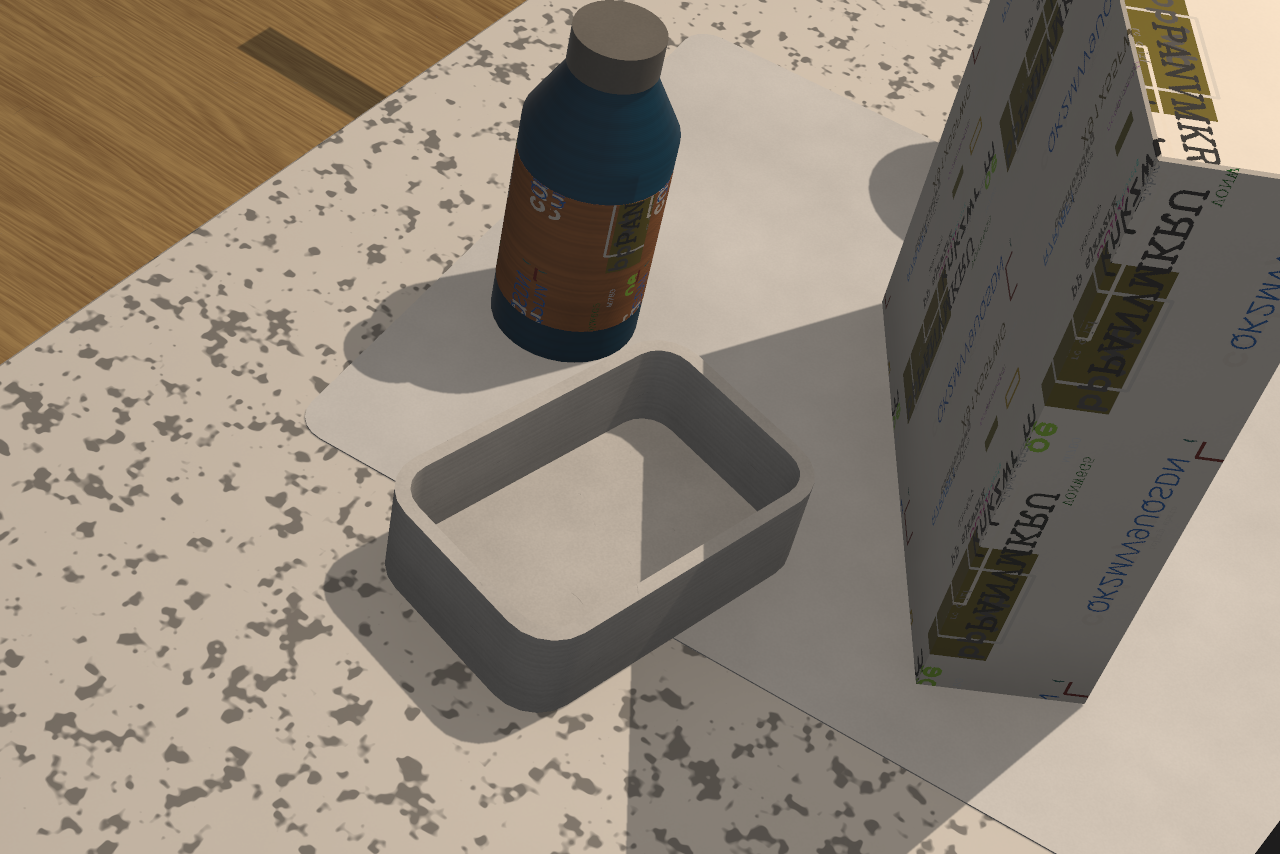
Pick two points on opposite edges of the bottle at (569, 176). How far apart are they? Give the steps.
Real size ≈ 5.0 cm
Edge pixels: (512, 165), (667, 196)
Size in pixels = √((667 - 512)² + (196 - 165)²) = 158 px
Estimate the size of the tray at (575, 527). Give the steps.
Real size ≈ 12.4 cm
Edge pixels: (427, 621), (759, 411)
Size in pixels = √((759 - 427)² + (621 - 411)²) = 393 px
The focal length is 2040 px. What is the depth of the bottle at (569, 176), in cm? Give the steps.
Depth = focal length × real size / size in pixels = 2040 × 5.0 / 158 = 64.6 cm
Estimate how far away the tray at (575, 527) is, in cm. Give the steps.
Depth = focal length × real size / size in pixels = 2040 × 12.4 / 393 = 64.4 cm
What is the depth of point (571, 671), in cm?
58.4
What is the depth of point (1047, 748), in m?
0.617
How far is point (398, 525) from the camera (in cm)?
59.7
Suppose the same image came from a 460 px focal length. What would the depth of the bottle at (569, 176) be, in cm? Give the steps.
Depth = focal length × real size / size in pixels = 460 × 5.0 / 158 = 14.6 cm
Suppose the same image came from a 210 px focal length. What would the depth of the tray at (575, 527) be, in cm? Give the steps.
Depth = focal length × real size / size in pixels = 210 × 12.4 / 393 = 6.6 cm
